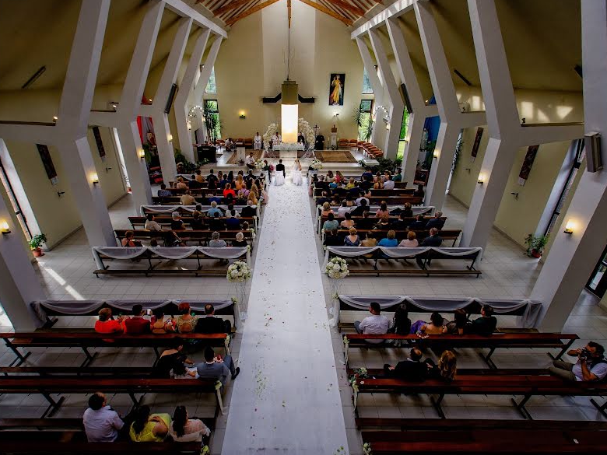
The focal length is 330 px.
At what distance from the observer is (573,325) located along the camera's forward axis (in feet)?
24.4

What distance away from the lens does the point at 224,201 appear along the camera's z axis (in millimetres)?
12005

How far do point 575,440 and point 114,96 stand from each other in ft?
61.1

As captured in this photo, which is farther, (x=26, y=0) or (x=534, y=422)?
(x=26, y=0)

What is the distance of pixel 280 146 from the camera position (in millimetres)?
19552

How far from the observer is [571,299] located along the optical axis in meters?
6.82

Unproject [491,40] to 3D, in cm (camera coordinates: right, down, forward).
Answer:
(408, -407, 739)

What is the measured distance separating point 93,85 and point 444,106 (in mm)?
9983

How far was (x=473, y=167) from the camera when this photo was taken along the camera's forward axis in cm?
1392

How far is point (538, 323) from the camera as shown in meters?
7.06

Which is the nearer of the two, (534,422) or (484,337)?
(534,422)

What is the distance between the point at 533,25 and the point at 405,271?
6420 mm

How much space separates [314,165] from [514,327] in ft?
35.5

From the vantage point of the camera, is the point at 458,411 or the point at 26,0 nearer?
the point at 458,411

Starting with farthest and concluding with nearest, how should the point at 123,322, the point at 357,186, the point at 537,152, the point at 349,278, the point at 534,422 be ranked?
1. the point at 357,186
2. the point at 537,152
3. the point at 349,278
4. the point at 123,322
5. the point at 534,422

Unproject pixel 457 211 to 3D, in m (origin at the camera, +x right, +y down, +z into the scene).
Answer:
(6.30, -0.63, 13.77)

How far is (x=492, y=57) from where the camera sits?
750 centimetres

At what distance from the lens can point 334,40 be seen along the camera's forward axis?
69.5 ft

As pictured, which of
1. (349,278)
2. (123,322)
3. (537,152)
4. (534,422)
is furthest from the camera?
(537,152)

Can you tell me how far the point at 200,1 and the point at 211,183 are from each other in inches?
261

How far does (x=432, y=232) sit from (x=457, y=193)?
722 centimetres

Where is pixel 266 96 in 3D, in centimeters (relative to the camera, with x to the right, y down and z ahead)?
(-256, -900, 2256)

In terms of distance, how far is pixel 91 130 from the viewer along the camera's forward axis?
12.7m
